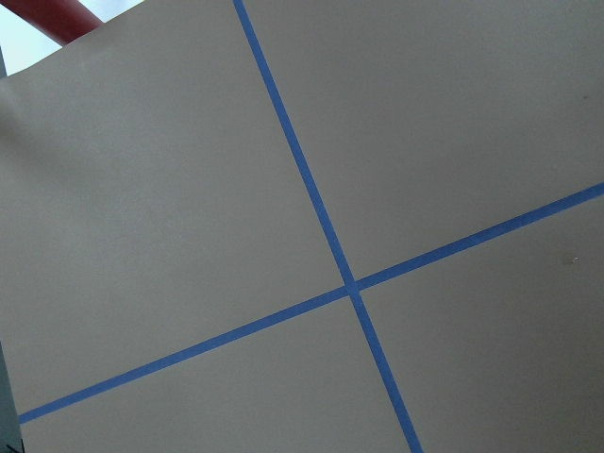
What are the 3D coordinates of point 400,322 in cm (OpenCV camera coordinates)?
(9.0, 8.5, 40.2)

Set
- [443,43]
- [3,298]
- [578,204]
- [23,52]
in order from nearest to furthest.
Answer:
[578,204] < [443,43] < [3,298] < [23,52]

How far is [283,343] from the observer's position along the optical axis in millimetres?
424

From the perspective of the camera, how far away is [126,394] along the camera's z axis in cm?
45.5

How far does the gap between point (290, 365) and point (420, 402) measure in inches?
4.82

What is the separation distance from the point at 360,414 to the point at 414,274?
0.451 feet

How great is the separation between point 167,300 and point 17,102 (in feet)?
1.05

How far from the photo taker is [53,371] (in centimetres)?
47.8

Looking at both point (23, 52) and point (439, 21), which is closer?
point (439, 21)

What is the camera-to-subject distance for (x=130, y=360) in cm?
45.8

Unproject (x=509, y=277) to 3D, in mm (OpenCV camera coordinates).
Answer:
(181, 43, 385)

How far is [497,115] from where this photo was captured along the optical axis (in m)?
0.41

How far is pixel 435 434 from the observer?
1.257 feet

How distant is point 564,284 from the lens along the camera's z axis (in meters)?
0.38

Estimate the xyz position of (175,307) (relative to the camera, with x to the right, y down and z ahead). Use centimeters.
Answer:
(-13.2, 8.1, 45.4)

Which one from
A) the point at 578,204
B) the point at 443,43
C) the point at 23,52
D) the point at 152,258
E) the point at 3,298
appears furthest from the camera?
the point at 23,52

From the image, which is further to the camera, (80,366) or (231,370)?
(80,366)

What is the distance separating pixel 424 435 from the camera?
38.5cm

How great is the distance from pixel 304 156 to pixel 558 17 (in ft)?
0.88

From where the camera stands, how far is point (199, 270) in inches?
17.85

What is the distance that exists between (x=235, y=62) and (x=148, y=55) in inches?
4.27

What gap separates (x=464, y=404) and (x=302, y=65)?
0.36 meters

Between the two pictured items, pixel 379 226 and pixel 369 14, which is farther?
pixel 369 14
